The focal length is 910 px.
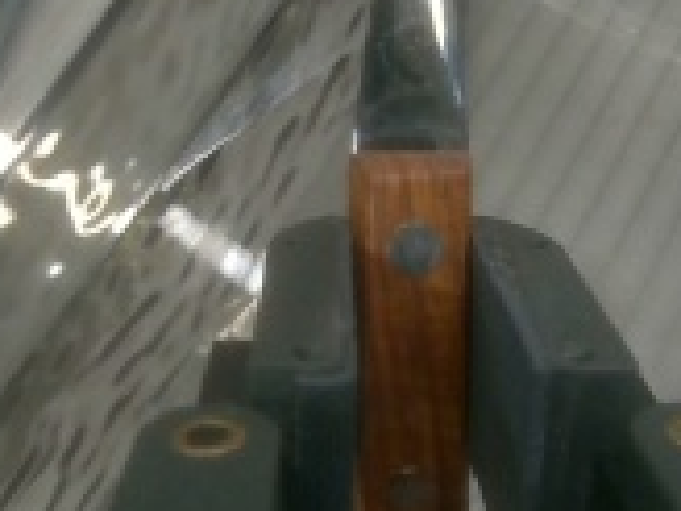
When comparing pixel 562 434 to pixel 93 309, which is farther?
pixel 93 309

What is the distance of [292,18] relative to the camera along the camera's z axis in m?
0.181

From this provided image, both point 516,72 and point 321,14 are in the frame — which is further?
point 516,72

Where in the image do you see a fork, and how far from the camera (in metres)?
(404, 247), 0.084 metres

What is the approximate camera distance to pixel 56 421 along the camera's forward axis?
6.63 inches

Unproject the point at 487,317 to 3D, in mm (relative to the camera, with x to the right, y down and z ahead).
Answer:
(13, 6, 82)

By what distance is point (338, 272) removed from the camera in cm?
8.4

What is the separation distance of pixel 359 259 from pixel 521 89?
0.583 ft

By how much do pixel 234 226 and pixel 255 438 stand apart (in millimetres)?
142

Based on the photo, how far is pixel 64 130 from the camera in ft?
0.582

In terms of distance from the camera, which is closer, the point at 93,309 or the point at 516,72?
the point at 93,309

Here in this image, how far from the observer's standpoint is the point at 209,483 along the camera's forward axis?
6.2cm

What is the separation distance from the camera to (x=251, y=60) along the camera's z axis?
173 millimetres

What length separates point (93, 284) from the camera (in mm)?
157

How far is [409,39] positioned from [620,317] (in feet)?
0.518

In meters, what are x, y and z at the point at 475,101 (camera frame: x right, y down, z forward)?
(0.037, -0.043, 0.249)

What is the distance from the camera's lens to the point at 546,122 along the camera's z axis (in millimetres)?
246

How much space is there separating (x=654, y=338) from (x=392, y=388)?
0.157 meters
